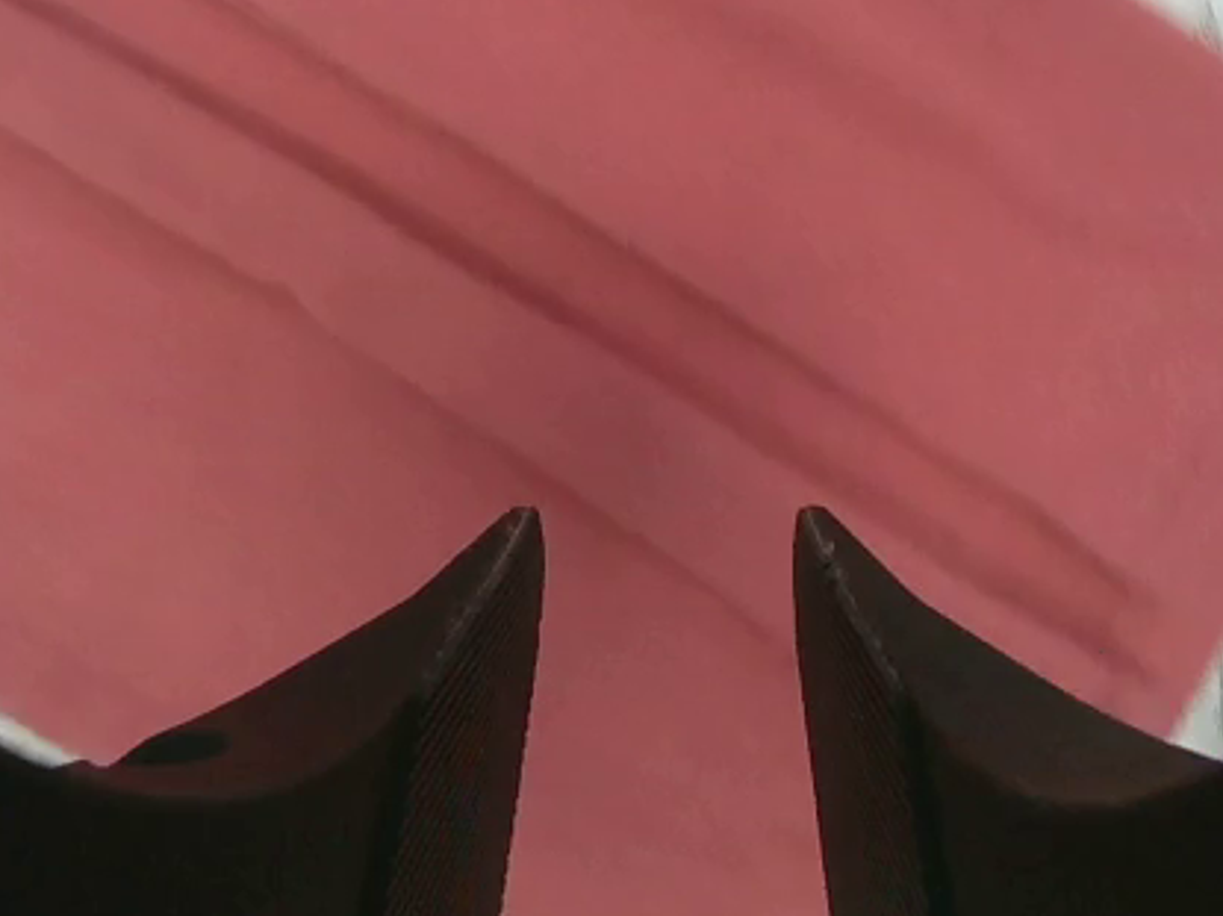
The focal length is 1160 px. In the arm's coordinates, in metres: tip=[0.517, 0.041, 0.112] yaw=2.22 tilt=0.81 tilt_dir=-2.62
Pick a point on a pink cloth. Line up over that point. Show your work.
Pink cloth: at (337, 113)
Where the gripper would land: (611, 443)
Gap right in the picture ≈ -0.055 m
Gap up in the picture ≈ 0.067 m
Picture right, in the arm's axes = (cos(yaw), sin(yaw)) = (cos(2.22), sin(2.22)) = (-0.605, 0.797)
Picture up, in the arm's axes = (-sin(yaw), cos(yaw)) = (-0.797, -0.605)
Move = gap right × picture right + gap up × picture up = -0.055 × (-0.605, 0.797) + 0.067 × (-0.797, -0.605) = (-0.020, -0.084) m
Goal = tip + move = (0.517, 0.041) + (-0.020, -0.084) = (0.497, -0.043) m
Length of the move = √((-0.020)² + (-0.084)²) = 0.086 m
Already lined up (within 0.02 m)? 0.086 ≥ 0.02, so no
